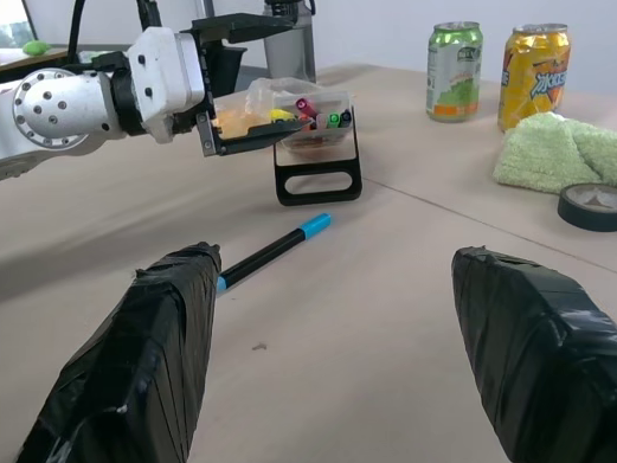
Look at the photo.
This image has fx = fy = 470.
| distance from camera to pixel (392, 326) | 11 inches |
| Euclidean distance pixel (282, 334) to pixel (306, 109) | 8 inches |
| depth reading for pixel (444, 104) | 22 inches |
| dist the pen holder located at (319, 181) to pixel (580, 148) | 9 inches |
| the pen holder located at (319, 181) observed depth | 17 inches |
| straight-line distance pixel (203, 302) to pixel (444, 104) | 21 inches |
